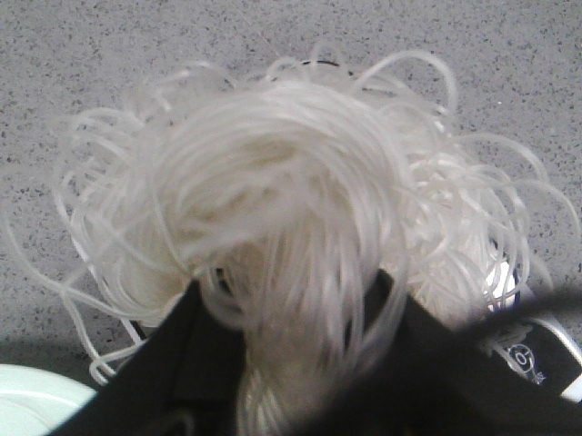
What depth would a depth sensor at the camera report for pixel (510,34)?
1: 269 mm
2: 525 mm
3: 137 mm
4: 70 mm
1
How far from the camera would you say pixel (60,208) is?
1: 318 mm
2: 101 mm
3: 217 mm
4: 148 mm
3
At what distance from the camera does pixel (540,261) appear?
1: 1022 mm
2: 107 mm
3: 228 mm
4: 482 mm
3
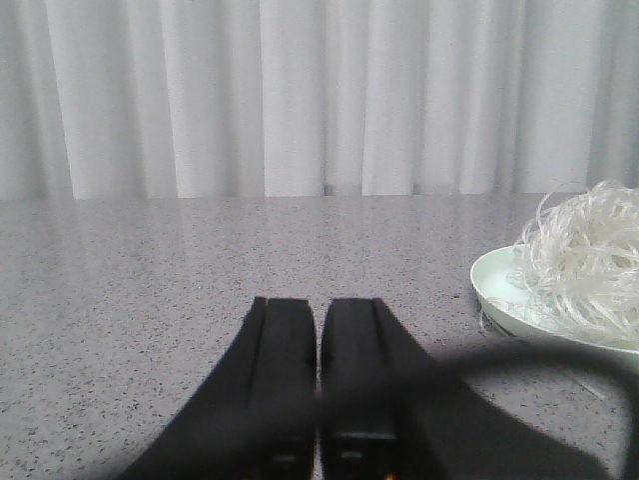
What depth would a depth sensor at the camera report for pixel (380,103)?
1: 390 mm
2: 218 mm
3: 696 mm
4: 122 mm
3
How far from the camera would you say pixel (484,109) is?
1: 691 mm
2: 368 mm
1
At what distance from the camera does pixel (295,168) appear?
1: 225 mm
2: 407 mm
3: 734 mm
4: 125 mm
3
